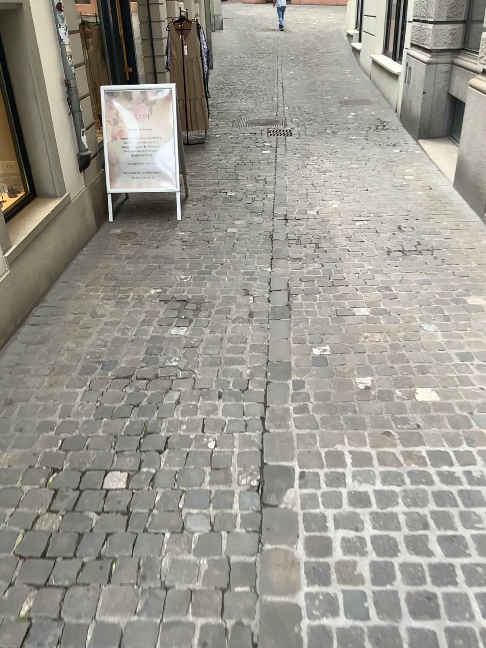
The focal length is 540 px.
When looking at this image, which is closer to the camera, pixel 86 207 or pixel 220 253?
pixel 220 253

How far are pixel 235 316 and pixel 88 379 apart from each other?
3.13 ft

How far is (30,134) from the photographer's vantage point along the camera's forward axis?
3.73m

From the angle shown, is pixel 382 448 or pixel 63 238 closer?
pixel 382 448

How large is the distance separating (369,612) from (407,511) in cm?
41

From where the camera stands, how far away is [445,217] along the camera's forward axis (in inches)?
183

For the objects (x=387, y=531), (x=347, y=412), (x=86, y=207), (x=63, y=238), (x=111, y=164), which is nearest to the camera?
(x=387, y=531)

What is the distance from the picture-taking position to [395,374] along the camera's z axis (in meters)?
2.60

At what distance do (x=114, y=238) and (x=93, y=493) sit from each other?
280 centimetres

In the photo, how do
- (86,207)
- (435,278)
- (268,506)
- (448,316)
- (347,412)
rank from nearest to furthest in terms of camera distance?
(268,506) < (347,412) < (448,316) < (435,278) < (86,207)

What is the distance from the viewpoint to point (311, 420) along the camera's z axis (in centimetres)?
234

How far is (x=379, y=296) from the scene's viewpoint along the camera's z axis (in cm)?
335

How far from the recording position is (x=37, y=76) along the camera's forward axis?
3598 millimetres

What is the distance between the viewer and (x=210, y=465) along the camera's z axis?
6.93ft

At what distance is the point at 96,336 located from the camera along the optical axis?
302 centimetres

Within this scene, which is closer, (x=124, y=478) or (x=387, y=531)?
(x=387, y=531)

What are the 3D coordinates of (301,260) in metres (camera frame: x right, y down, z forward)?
(0.43, -0.41, 3.89)

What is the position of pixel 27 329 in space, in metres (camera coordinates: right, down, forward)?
(-1.22, 0.07, 3.08)

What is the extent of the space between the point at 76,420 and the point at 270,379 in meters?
0.92

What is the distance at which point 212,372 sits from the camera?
269 centimetres

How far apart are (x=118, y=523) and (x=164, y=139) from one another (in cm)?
379

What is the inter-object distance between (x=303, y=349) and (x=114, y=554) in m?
1.45

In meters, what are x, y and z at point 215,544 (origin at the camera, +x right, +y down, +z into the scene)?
(-0.09, 0.75, 1.79)
